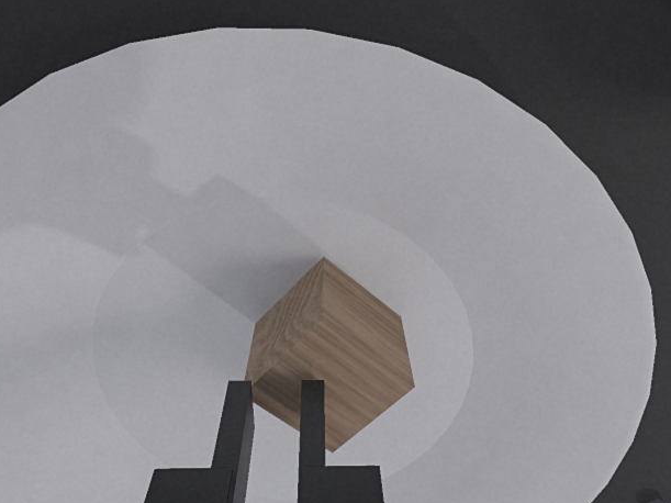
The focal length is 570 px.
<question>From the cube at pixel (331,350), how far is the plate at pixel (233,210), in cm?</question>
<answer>4.8 centimetres</answer>
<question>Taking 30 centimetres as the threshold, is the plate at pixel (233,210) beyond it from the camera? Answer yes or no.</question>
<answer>no</answer>
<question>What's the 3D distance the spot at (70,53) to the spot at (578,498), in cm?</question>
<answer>19.8 centimetres</answer>
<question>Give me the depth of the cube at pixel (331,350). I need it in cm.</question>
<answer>13.9 centimetres</answer>
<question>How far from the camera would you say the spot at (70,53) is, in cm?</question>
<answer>14.0 centimetres</answer>
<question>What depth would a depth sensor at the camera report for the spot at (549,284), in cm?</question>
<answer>15.6 centimetres</answer>
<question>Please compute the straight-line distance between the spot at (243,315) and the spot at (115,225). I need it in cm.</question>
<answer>4.5 centimetres</answer>
